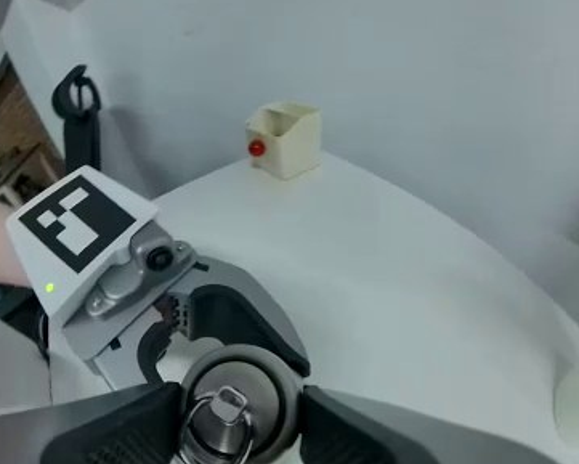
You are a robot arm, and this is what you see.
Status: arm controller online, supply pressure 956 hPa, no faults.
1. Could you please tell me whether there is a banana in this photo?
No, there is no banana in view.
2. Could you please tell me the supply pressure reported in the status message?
The reported supply pressure is 956 hPa.
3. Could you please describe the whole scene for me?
Black gripper fingers at the bottom hold a round metallic object with a ring on top, and beside it is a grey and white device bearing a black-and-white square marker. A small cream container with a red knob-like part sits on a white surface near a pale wall. Part of another white object shows at the right edge.
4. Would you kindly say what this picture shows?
A gripper holds a round metallic object with a ring on top over a white surface, with another gripper-like device and a small cream container nearby.
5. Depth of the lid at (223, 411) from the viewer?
It's about 6.9 cm away.
